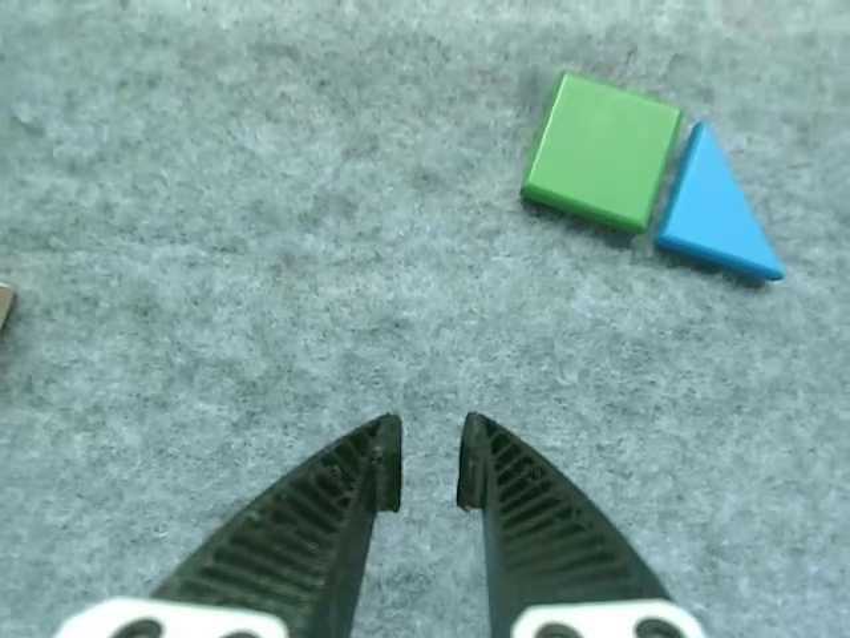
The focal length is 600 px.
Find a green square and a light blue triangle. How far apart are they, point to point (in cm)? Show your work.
Green square: pixel (604, 150), depth ≈ 16.4 cm
Light blue triangle: pixel (711, 212), depth ≈ 16.6 cm
Difference in the image plane ≈ 3.4 cm
Depth difference = 16.6 - 16.4 = 0.2 cm
Straight-line distance = √(difference in the image plane² + depth difference²) = √(3.4² + 0.2²) = 3.4 cm
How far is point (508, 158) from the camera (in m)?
0.17
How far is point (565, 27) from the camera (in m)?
0.18
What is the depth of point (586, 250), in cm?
16.9
